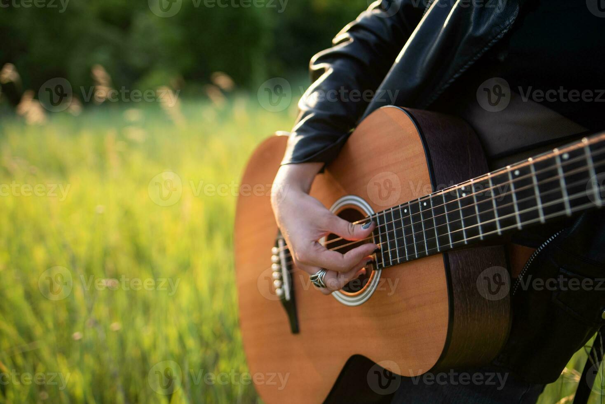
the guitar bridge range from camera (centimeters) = 68.7
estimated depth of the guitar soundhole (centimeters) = 61.9
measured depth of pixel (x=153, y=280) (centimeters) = 98.4
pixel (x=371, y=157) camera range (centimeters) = 57.4
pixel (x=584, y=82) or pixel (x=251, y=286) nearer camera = pixel (x=584, y=82)
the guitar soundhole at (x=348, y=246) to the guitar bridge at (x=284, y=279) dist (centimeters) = 11.4
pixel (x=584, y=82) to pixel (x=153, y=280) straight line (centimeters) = 78.0
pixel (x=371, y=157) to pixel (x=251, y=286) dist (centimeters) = 29.1
